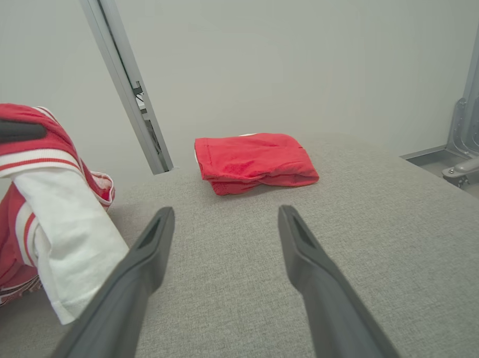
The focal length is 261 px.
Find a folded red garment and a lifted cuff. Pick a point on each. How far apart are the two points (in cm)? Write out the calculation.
Folded red garment: at (255, 162), depth ~ 33.6 cm
Lifted cuff: at (38, 154), depth ~ 18.1 cm
Offset across the image ~ 17.2 cm
Depth offset = 33.6 - 18.1 = 15.5 cm
Distance = sqrt(offset across the image**2 + depth offset**2) = sqrt(17.2**2 + 15.5**2) = 23.2 cm
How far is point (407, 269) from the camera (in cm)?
20.7
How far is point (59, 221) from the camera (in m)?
0.174
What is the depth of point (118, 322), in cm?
6.1
